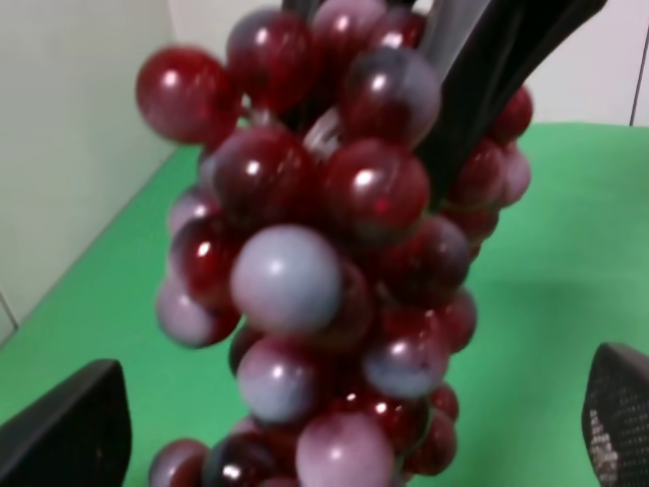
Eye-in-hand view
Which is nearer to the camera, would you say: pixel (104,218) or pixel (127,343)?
pixel (127,343)
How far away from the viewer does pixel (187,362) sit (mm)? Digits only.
356
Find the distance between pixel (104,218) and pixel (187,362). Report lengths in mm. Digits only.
218
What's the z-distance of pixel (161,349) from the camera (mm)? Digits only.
368
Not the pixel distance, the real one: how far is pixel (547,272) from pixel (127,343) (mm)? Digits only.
261
